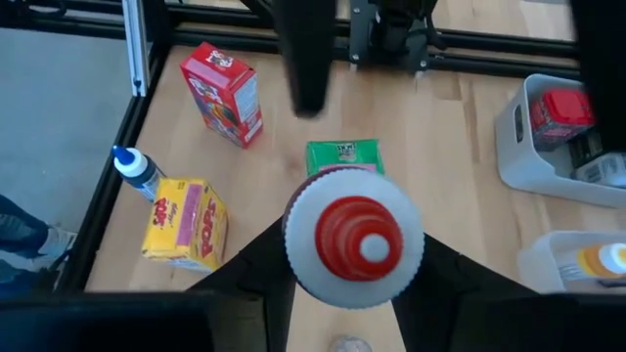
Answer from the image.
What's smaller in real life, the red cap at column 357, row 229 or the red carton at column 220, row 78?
red cap
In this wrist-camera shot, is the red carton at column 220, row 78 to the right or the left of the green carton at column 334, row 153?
left
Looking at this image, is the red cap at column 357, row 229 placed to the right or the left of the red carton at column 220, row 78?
right
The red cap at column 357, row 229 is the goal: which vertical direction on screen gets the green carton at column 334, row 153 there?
down
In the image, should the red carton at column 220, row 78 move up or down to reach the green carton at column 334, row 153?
down
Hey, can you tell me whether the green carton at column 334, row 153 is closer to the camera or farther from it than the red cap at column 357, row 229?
farther
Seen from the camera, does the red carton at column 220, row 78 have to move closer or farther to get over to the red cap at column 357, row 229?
closer
